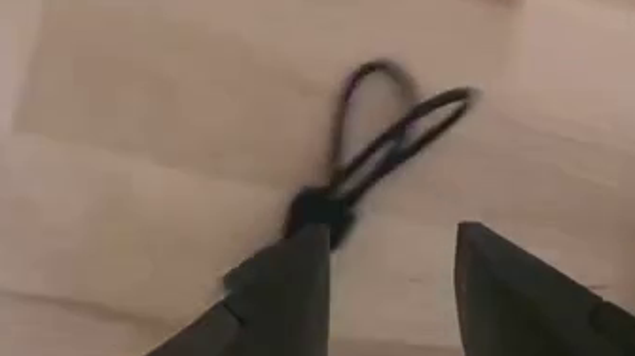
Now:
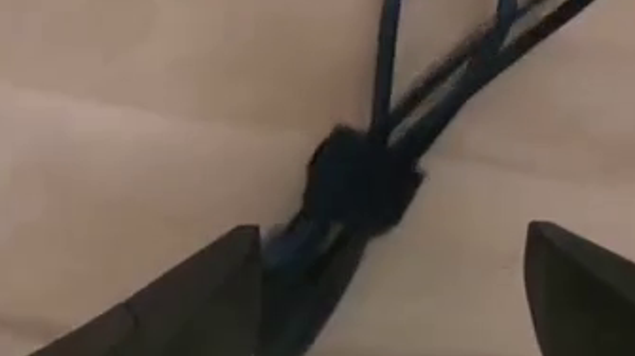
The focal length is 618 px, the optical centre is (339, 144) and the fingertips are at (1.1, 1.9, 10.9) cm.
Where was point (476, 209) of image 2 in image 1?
[390, 242]
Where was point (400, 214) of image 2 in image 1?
[340, 242]
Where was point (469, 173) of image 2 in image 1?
[385, 220]
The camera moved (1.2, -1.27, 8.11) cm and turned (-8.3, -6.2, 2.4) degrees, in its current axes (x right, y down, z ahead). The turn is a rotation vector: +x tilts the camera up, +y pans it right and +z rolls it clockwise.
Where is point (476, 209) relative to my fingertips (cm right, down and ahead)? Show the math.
In image 1: (390, 242)
Lens distortion: small
With the camera's turn undone = (390, 242) rotated by (8.3, 6.2, -2.4) degrees = (459, 149)
Disparity in y = 149 − 209 = -60 px
Pixels from centre = 149 − 144 = 5 px
Depth = (focal length × move down − pixels from centre × move ahead) / disparity = (618 × (-1.27) − 5 × 8.11) / (-60) = (-784.86 − 40.55) / (-60) = -825.41 / (-60) = 13.8 cm
Right of the camera = (x − centre x) × depth / focal length = (476 − 339) × 13.8 / 618 = 3.1 cm
Down from the camera = (y − centre y) × depth / focal length = (209 − 144) × 13.8 / 618 = 1.5 cm
From the fingertips = (right, down, depth) − fingertips = (3.1, 1.5, 13.8) − (1.1, 1.9, 10.9) = (2.0, -0.4, 2.9) cm
If I closed now, would that point be between the fingertips? no
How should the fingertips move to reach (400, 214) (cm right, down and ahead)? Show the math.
In image 1: (340, 242)
Lens distortion: small
With the camera's turn undone = (340, 242) rotated by (8.3, 6.2, -2.4) degrees = (409, 150)
Disparity in y = 150 − 214 = -64 px
Pixels from centre = 150 − 144 = 6 px
Depth = (focal length × move down − pixels from centre × move ahead) / disparity = (618 × (-1.27) − 6 × 8.11) / (-64) = (-784.86 − 48.66) / (-64) = -833.52 / (-64) = 13.0 cm
Right of the camera = (x − centre x) × depth / focal length = (400 − 339) × 13.0 / 618 = 1.3 cm
Down from the camera = (y − centre y) × depth / focal length = (214 − 144) × 13.0 / 618 = 1.5 cm
From the fingertips = (right, down, depth) − fingertips = (1.3, 1.5, 13.0) − (1.1, 1.9, 10.9) = (0.2, -0.4, 2.1) cm
If I closed now, would that point be between the fingertips? no
